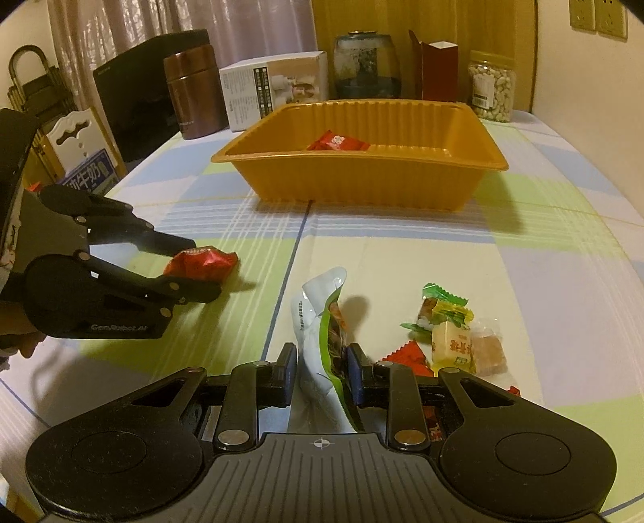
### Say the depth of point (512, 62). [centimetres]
Point (512, 62) sits about 37.1 cm away.

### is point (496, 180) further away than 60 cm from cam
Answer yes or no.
no

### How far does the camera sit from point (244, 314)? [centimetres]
It's roughly 20.9 cm from the lens.

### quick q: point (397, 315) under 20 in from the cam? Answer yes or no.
yes

